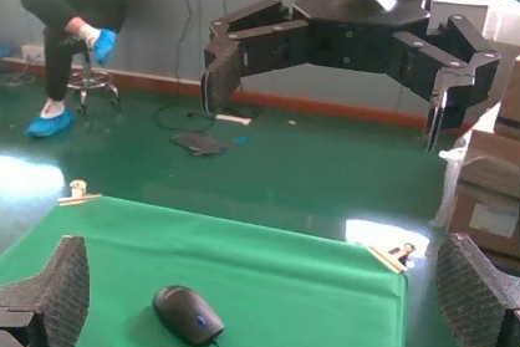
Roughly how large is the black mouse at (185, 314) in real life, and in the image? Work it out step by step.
Real size ≈ 9.3 cm
Edge pixels: (161, 290), (212, 340)
Size in pixels = √((212 - 161)² + (340 - 290)²) = 71 px
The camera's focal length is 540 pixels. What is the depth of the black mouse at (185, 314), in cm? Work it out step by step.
Distance from the camera = focal length × real size / size in pixels = 540 × 9.3 / 71 = 70.7 cm
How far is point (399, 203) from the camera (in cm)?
241.8
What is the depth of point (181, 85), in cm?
339.1
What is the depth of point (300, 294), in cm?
76.7
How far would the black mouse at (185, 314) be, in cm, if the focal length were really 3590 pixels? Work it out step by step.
Distance from the camera = focal length × real size / size in pixels = 3590 × 9.3 / 71 = 470.2 cm
